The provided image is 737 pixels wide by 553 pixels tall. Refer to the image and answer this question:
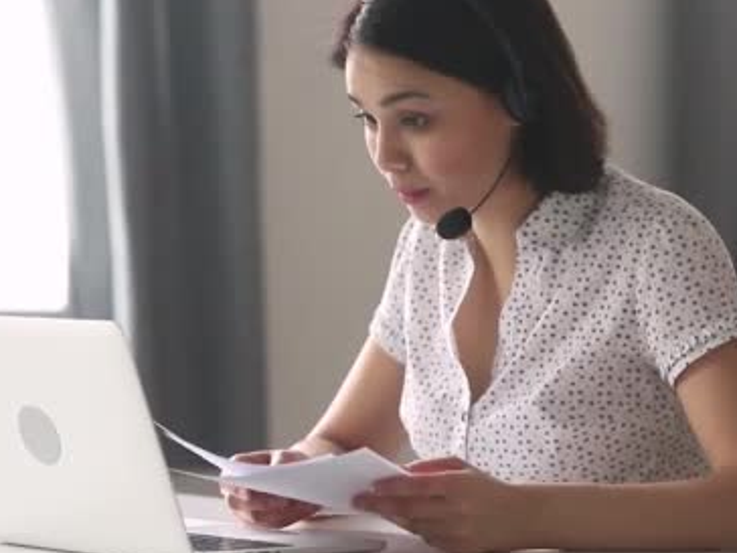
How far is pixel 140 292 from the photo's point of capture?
2.85 m

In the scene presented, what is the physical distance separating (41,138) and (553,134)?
55.7 inches

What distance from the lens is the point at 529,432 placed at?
1.95 m

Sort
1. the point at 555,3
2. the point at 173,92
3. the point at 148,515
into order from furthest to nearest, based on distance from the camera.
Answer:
the point at 555,3, the point at 173,92, the point at 148,515

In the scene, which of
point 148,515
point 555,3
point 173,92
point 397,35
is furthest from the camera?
point 555,3

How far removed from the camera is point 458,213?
1908 mm

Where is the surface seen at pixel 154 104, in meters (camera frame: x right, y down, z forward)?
(-0.30, -0.24, 2.88)

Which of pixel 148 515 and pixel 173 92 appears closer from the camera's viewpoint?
pixel 148 515

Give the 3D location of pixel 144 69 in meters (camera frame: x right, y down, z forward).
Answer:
(-0.31, -0.29, 2.86)

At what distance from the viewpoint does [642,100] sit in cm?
387

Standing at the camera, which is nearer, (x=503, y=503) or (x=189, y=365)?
(x=503, y=503)

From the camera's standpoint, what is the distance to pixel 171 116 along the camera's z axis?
2896 mm

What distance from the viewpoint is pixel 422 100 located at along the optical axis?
1879 mm

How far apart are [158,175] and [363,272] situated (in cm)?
54

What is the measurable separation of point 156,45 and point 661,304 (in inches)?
48.1

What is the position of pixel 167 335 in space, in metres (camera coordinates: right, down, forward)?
(-0.28, 0.08, 2.90)

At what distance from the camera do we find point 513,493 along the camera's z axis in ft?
5.25

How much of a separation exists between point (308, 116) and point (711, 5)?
3.19ft

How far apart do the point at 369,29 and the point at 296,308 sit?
137cm

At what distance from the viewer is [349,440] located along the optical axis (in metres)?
2.13

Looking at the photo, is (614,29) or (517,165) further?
(614,29)

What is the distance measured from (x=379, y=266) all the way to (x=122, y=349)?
191 cm

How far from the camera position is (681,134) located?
12.7 feet
